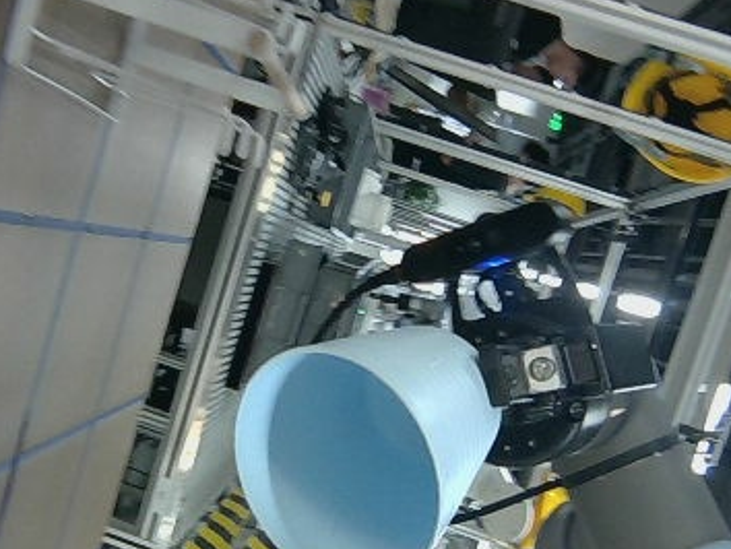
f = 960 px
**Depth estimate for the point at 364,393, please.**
approx. 407 millimetres

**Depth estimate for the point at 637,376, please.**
approx. 517 millimetres

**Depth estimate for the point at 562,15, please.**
approx. 1298 millimetres

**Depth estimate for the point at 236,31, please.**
approx. 644 millimetres

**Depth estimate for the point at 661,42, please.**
approx. 1282 millimetres

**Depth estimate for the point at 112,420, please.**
approx. 1250 millimetres

